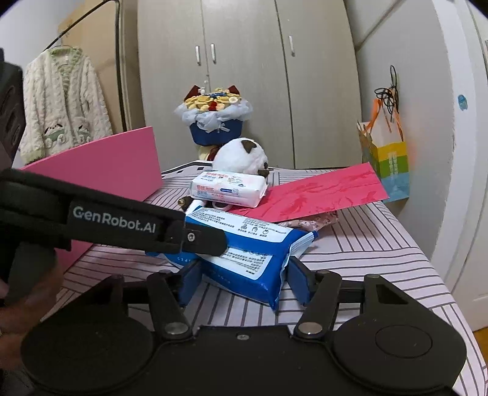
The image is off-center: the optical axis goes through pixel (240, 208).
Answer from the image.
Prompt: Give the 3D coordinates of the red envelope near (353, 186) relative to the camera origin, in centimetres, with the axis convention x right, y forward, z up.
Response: (10.4, 19.6, 2.4)

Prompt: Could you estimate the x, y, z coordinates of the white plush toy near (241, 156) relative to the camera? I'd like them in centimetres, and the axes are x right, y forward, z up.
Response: (-0.2, 28.0, 7.0)

